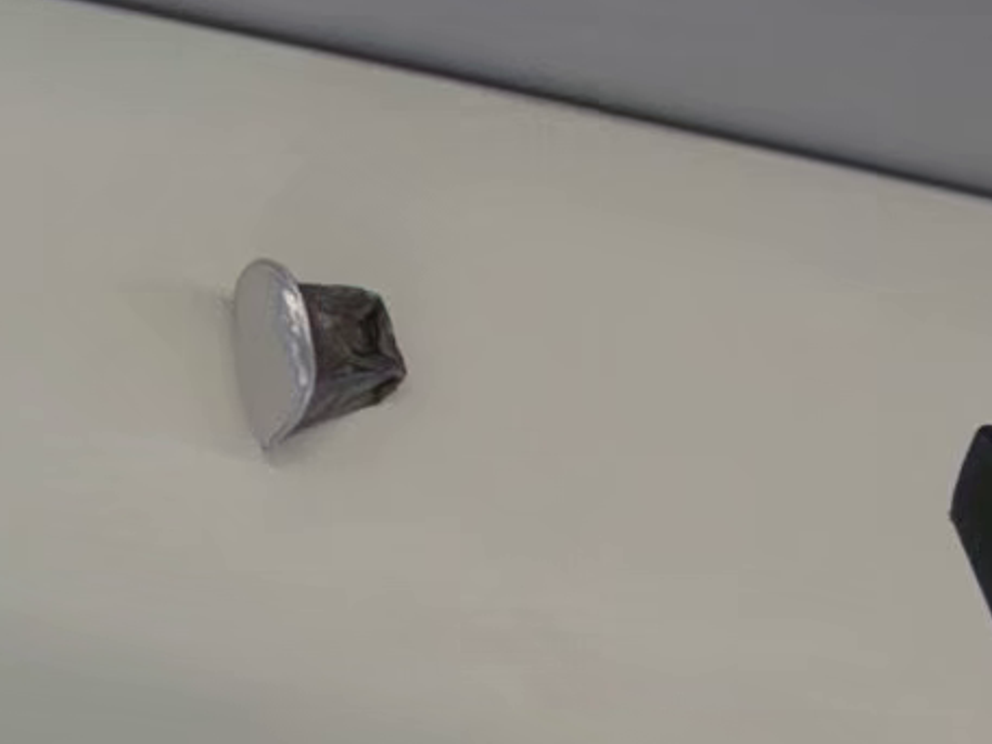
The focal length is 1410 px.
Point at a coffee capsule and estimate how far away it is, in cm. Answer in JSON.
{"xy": [313, 348], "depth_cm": 26.0}
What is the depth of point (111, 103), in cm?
30.0
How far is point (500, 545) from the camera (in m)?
0.281
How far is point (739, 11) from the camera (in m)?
0.252
